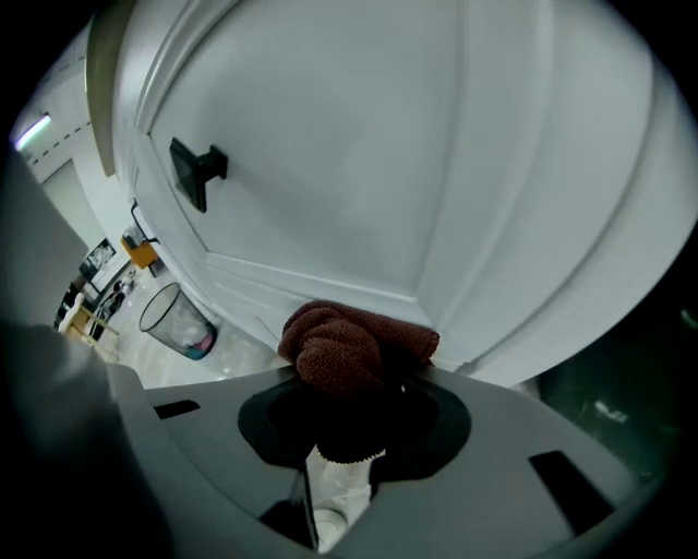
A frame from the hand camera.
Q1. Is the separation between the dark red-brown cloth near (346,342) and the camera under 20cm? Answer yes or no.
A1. Yes

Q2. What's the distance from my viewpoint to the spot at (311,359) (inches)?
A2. 3in

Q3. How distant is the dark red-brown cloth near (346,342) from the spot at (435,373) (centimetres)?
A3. 5cm

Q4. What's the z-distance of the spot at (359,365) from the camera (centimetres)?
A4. 8cm

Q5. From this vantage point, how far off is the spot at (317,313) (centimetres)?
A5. 9cm

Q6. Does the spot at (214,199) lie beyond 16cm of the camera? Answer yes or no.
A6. No

